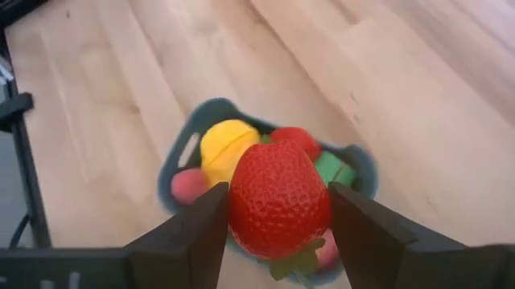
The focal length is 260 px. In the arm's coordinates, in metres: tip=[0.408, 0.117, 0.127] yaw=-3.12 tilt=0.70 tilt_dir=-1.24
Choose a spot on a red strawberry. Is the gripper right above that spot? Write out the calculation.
Red strawberry: at (279, 208)
Spot straight below the gripper: (280, 190)
Error right in the image ~ 0.002 m
Error up in the image ~ -0.009 m
Image right, in the arm's axes = (cos(yaw), sin(yaw)) = (cos(-3.12), sin(-3.12)) = (-1.000, -0.022)
Image up, in the arm's axes = (-sin(yaw), cos(yaw)) = (0.022, -1.000)
Move = error right * image right + error up * image up = 0.002 * (-1.000, -0.022) + (-0.009) * (0.022, -1.000) = (-0.002, 0.009) m
New position = tip + move = (0.408, 0.117) + (-0.002, 0.009) = (0.406, 0.126) m
Distance to move = sqrt((-0.002)**2 + 0.009**2) = 0.009 m
Lined up (within 0.02 m)? 0.009 < 0.02, so yes
